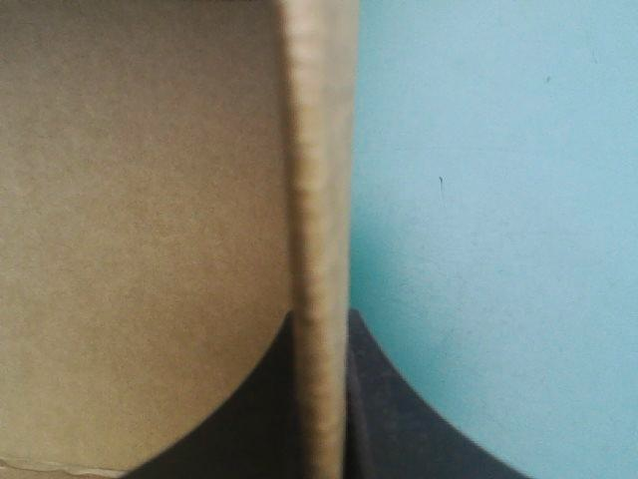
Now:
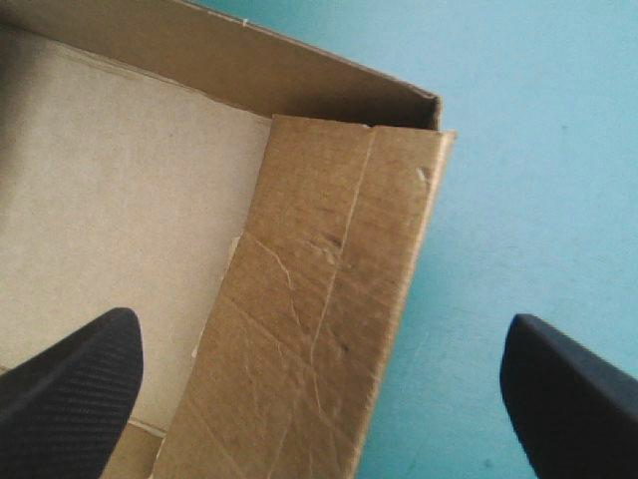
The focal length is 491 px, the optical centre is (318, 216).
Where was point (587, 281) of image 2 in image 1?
[474, 309]
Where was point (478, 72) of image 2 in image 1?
[367, 141]
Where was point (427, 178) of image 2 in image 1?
moved
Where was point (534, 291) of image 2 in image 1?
[428, 321]
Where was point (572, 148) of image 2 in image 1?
[449, 195]
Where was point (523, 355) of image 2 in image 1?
on the gripper
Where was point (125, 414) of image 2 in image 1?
on the gripper
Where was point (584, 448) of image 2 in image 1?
on the gripper
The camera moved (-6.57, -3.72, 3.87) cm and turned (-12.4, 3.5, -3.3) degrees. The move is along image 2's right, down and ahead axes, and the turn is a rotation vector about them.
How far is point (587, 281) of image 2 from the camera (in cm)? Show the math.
Match in image 1: (474, 309)
Lens distortion: small
Without the rotation = (474, 309) rotated by (12.4, -3.5, 3.3) degrees = (437, 209)
Shift in x = 437 − 587 = -150 px
Pixels from centre = 437 − 318 = 119 px
Depth = (focal length × move right − pixels from centre × move ahead) / shift = (491 × (-6.57) − 119 × 3.87) / (-150) = (-3225.87 − 460.53) / (-150) = -3686.4 / (-150) = 24.6 cm
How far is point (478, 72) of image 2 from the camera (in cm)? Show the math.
Match in image 1: (367, 141)
Lens distortion: small
Without the rotation = (367, 141) rotated by (12.4, -3.5, 3.3) degrees = (346, 30)
Shift in x = 346 − 478 = -132 px
Pixels from centre = 346 − 318 = 28 px
Depth = (focal length × move right − pixels from centre × move ahead) / shift = (491 × (-6.57) − 28 × 3.87) / (-132) = (-3225.87 − 108.36) / (-132) = -3334.23 / (-132) = 25.3 cm
